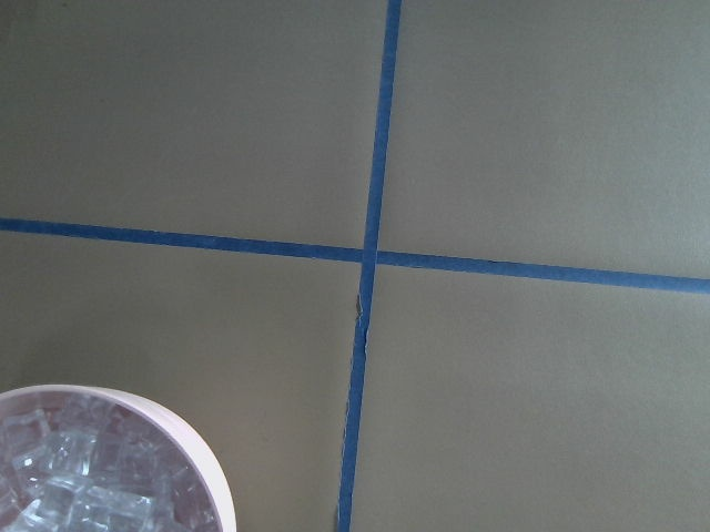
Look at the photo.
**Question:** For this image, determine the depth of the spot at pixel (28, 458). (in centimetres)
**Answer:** Approximately 31.9 cm.

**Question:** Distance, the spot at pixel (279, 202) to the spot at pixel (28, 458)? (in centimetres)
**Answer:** My estimate is 23.3 cm.

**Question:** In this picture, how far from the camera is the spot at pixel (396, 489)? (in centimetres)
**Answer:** Its depth is about 36.3 cm.

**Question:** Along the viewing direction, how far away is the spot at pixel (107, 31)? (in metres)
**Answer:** Estimated at 0.403 m.

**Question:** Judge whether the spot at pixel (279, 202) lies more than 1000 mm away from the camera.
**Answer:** No.

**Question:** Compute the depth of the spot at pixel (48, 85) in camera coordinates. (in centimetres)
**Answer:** Its depth is about 40.3 cm.

